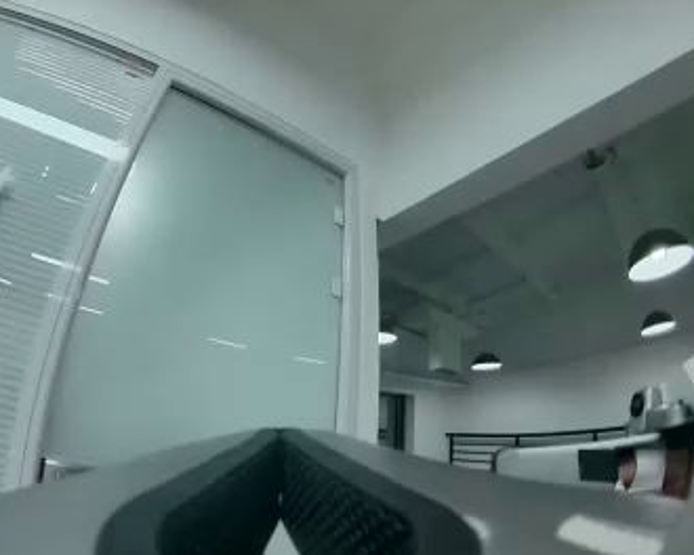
**6.2ft — is the door at <213, 310> closer than that to the camera?**
Yep

**What is the depth value of the spot at <461, 263>?**
Around 13.4ft

**Who's closer to the camera, the spot at <175, 59> or the spot at <146, 389>?**
The spot at <146, 389>

**What depth does the camera see the spot at <564, 244> at?**
Around 13.0ft

**Depth-wise, the spot at <413, 253> or the spot at <499, 350>: which comes first?**
The spot at <413, 253>

**Give the depth of the spot at <289, 196> relative to the camera.**
Around 3.8ft

**Any idea how far the door at <213, 310> is from the spot at <146, 389>?**
Around 0.9ft

**What distance is there between the spot at <289, 196> and the spot at <413, 253>?**
Around 9.3ft

